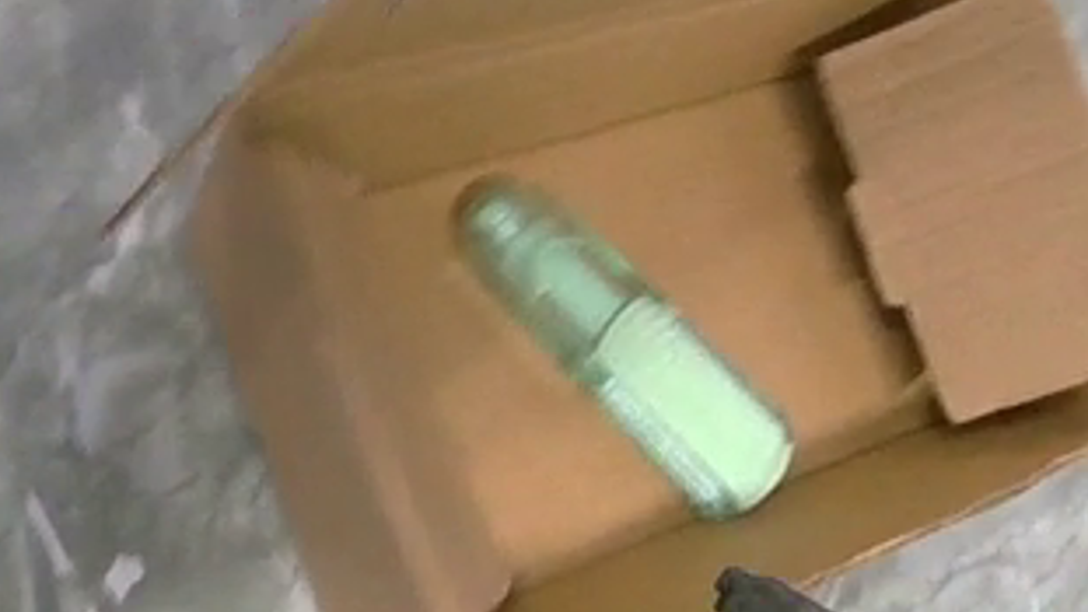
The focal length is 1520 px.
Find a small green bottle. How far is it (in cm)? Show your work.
Position in the image: (620, 340)
Endpoints: (466, 191), (767, 493)
Apparent span = √((767 − 466)² + (493 − 191)²) = 426 px
Real span ≈ 8.6 cm
Distance from the camera = focal length × real span / apparent span = 1520 × 8.6 / 426 = 30.7 cm
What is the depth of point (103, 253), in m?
0.291
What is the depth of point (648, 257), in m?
0.333
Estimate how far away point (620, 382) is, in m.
0.304
